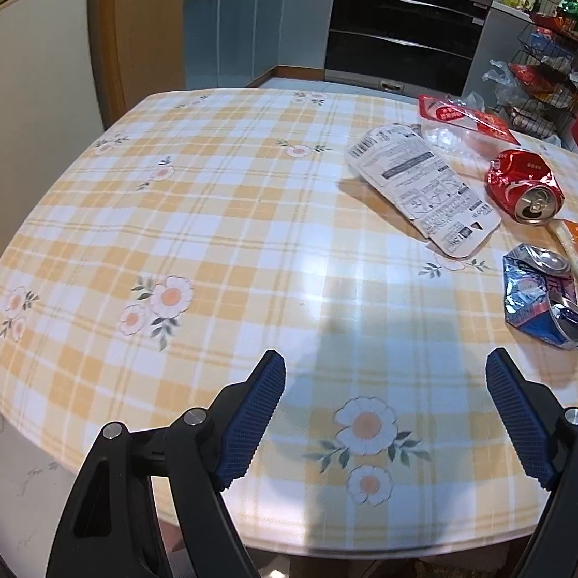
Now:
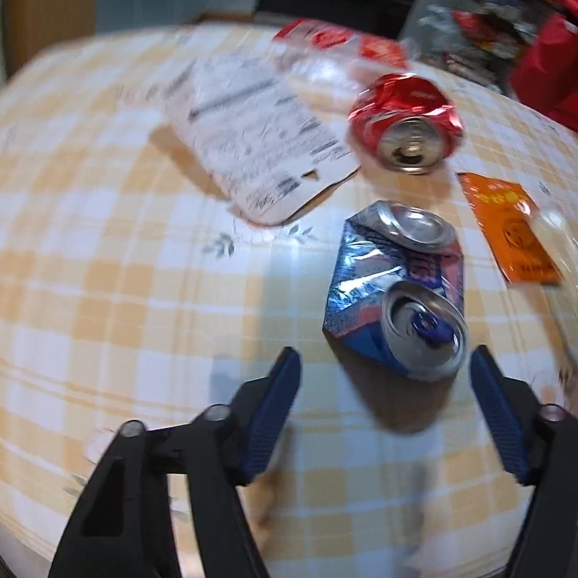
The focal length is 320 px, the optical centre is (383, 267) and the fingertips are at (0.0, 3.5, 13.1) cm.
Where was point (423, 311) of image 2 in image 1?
[567, 308]
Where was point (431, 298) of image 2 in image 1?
[567, 303]
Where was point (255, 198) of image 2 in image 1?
[447, 240]
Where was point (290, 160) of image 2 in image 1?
[459, 214]
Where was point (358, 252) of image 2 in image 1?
[516, 276]
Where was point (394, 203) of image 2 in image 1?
[530, 245]
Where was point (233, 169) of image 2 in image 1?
[426, 218]
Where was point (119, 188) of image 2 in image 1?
[331, 224]
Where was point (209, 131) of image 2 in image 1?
[401, 189]
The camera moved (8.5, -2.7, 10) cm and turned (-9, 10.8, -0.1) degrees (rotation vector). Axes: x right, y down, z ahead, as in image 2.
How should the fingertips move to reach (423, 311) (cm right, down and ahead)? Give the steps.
Same point in image 1: (567, 308)
Lens distortion: too large to triangulate
Depth by eye ≈ 15.9 cm
Right of the camera = (x − centre x) × depth ÷ focal length = (423 − 383) × 15.9 ÷ 320 = 2.0 cm
Down from the camera = (y − centre y) × depth ÷ focal length = (311 − 267) × 15.9 ÷ 320 = 2.2 cm
Offset = (right, down, depth) − fingertips = (2.0, 2.2, 15.9) − (0.0, 3.5, 13.1) = (2.0, -1.3, 2.8) cm
Between the fingers? no
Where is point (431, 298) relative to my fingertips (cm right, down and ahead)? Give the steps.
Same point in image 1: (567, 303)
Lens distortion: too large to triangulate
Depth by eye ≈ 16.6 cm
Right of the camera = (x − centre x) × depth ÷ focal length = (431 − 383) × 16.6 ÷ 320 = 2.5 cm
Down from the camera = (y − centre y) × depth ÷ focal length = (298 − 267) × 16.6 ÷ 320 = 1.6 cm
Offset = (right, down, depth) − fingertips = (2.5, 1.6, 16.6) − (0.0, 3.5, 13.1) = (2.5, -1.9, 3.5) cm
Between the fingers? no
